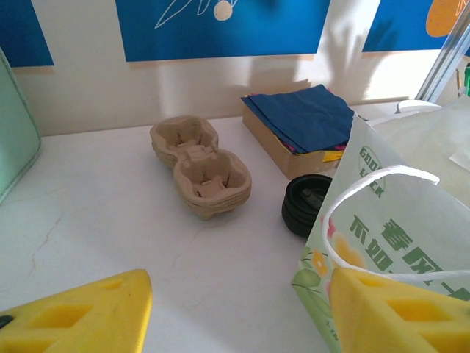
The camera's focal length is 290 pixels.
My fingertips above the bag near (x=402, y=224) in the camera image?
no
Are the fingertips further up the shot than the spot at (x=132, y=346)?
yes
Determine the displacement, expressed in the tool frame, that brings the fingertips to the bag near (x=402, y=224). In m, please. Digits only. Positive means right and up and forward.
[+0.104, -0.035, +0.083]
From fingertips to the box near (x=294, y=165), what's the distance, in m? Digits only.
0.429
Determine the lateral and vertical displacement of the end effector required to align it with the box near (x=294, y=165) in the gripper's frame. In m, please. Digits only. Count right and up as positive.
[+0.099, -0.131]
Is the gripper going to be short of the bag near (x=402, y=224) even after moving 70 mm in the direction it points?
yes
